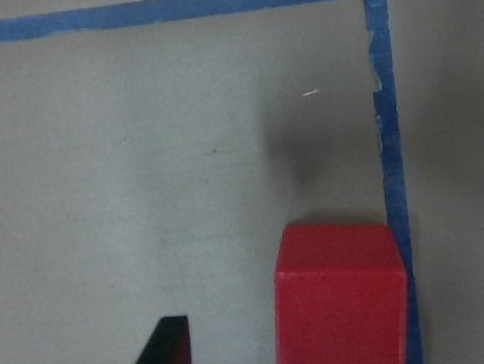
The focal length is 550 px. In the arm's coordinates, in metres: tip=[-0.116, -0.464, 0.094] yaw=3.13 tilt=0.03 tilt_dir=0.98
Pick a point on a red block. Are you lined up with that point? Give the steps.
Red block: pixel (339, 273)
Going straight down, the gripper lands at: (345, 260)
Offset right in the picture ≈ -0.002 m
Offset up in the picture ≈ -0.003 m
Picture right, in the arm's axes = (cos(yaw), sin(yaw)) = (cos(3.13), sin(3.13)) = (-1.000, 0.012)
Picture up, in the arm's axes = (-sin(yaw), cos(yaw)) = (-0.012, -1.000)
Move = offset right × picture right + offset up × picture up = -0.002 × (-1.000, 0.012) + (-0.003) × (-0.012, -1.000) = (0.002, 0.003) m
New position = tip + move = (-0.116, -0.464) + (0.002, 0.003) = (-0.114, -0.461) m
Distance to move = √(0.002² + 0.003²) = 0.004 m
Lined up (within 0.02 m)? 0.004 < 0.02, so yes
